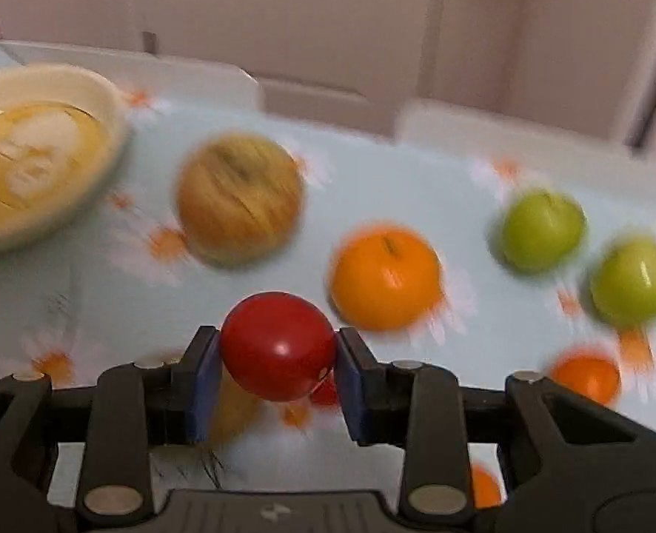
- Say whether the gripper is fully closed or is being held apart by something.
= Held apart, around an object
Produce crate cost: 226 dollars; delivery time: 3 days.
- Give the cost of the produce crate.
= The produce crate costs 226 dollars.
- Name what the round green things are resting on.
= The round green things are resting on a pale blue cloth with a flower pattern.
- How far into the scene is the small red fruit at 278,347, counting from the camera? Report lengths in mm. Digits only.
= 130
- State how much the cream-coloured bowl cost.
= I can't tell from the photo what the bowl cost.
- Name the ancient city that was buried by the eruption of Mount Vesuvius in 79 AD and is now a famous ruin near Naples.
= Pompeii
